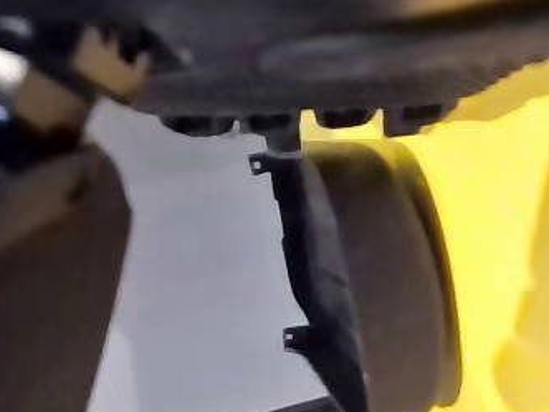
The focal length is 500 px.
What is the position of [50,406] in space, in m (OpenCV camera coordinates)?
(-0.029, 0.026, 0.062)

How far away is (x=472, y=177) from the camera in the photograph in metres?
0.157

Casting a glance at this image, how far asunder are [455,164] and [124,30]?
13.1cm

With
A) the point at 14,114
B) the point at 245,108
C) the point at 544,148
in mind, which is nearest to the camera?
the point at 14,114

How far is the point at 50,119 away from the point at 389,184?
138mm

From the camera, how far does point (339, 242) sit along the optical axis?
17.1 cm

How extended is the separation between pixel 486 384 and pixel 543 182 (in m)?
0.086

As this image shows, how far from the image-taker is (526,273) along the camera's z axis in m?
0.141

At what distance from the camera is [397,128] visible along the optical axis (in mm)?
97

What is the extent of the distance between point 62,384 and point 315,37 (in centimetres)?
5.3

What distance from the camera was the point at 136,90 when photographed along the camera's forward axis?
0.067 meters

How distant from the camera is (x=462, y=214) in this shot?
0.549 ft

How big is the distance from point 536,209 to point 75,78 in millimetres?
117

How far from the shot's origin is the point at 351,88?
0.223 feet

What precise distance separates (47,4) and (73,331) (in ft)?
0.128

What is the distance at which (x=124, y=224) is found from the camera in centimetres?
7.2

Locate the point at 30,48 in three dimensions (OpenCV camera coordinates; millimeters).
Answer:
(-26, -17, 54)

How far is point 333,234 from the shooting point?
6.84 inches

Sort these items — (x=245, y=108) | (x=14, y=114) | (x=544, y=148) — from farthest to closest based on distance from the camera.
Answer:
(x=544, y=148) → (x=245, y=108) → (x=14, y=114)

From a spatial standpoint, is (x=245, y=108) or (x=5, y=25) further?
(x=245, y=108)

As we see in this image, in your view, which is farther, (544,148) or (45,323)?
(544,148)

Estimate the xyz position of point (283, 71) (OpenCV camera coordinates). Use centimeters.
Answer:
(0.1, -1.7, 6.3)

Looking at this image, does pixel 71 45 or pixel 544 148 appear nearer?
pixel 71 45
